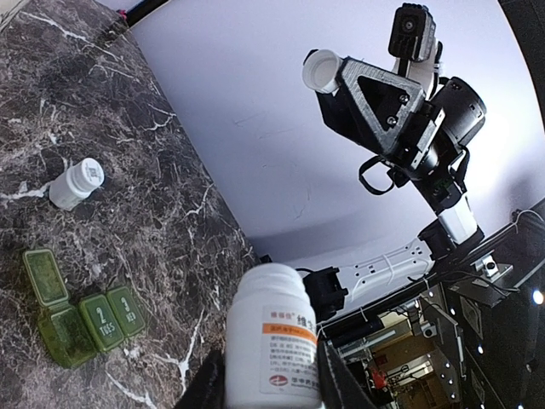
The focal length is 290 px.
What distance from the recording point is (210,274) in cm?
42.0

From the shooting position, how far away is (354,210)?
2.350 feet

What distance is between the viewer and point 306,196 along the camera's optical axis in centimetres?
71.4

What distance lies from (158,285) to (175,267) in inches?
1.99

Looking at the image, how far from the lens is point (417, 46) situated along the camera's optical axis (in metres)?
0.200

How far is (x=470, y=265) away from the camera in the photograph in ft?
2.331

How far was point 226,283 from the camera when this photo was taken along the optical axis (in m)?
0.458

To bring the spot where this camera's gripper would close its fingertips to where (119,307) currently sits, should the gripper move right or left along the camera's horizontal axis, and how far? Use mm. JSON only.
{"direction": "left", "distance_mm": 116}

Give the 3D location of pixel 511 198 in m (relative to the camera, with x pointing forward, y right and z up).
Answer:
(0.660, 0.738, 0.020)

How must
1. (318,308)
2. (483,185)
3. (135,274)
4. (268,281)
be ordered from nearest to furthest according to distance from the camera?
(268,281) < (135,274) < (318,308) < (483,185)

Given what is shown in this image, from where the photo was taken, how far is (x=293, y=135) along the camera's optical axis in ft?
2.206

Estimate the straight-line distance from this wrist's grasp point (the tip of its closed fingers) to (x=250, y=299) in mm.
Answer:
24

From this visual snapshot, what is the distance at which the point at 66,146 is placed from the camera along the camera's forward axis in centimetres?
24.8

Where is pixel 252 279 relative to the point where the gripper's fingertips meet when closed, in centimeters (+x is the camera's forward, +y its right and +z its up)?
(1.0, -0.7, 2.8)

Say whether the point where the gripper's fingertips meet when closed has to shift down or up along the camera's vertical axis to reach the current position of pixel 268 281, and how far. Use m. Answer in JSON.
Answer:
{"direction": "up", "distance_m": 0.028}

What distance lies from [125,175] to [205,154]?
0.376m

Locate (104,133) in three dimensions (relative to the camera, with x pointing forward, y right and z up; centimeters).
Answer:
(32.3, -20.3, 9.1)

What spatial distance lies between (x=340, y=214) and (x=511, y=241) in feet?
1.884

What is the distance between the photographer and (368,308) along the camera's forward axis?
2.553ft

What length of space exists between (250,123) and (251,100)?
5.3 cm

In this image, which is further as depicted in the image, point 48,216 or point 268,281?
point 48,216

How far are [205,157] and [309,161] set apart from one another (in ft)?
0.828

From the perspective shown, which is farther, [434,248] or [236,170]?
[236,170]

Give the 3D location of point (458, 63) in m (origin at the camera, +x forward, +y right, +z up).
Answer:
(0.577, 0.498, 0.366)

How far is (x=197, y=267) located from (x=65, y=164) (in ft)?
0.745

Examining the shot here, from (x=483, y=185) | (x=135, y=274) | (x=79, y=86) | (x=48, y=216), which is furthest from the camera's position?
(x=483, y=185)

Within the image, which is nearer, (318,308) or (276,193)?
(318,308)
